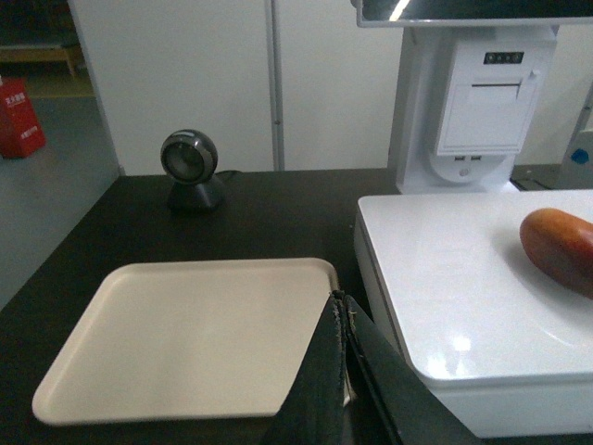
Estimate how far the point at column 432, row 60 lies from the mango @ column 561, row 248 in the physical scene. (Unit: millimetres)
282

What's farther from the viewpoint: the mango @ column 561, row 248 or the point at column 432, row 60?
point at column 432, row 60

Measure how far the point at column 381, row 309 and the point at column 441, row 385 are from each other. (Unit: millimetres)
105

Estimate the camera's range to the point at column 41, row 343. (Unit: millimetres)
407

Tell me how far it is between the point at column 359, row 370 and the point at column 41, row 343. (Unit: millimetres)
456

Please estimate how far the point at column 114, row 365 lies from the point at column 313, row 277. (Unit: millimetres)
245

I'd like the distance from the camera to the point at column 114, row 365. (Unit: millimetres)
380

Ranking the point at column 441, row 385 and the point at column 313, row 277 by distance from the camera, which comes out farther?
point at column 313, row 277

